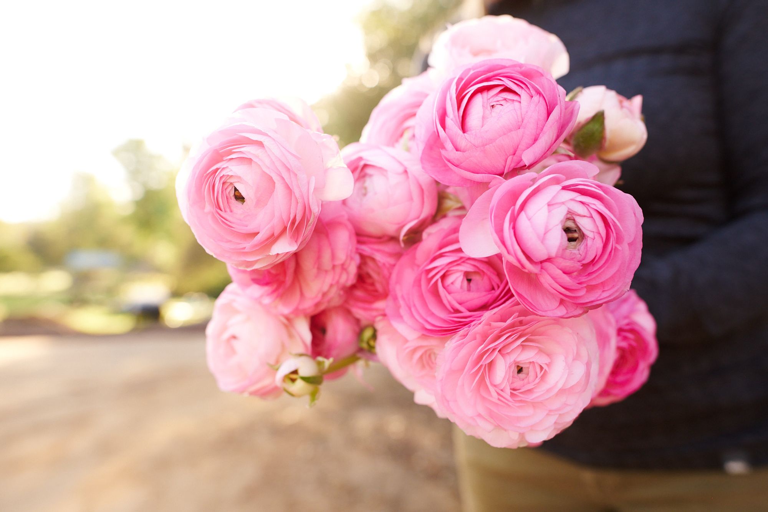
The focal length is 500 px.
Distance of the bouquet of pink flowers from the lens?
Around 221 millimeters
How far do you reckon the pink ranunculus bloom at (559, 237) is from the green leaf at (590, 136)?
Around 74 millimeters
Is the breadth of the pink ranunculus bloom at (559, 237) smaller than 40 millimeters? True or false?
False
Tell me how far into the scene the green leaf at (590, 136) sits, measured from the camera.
Around 230 millimeters
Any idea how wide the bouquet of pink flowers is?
Around 189 millimeters
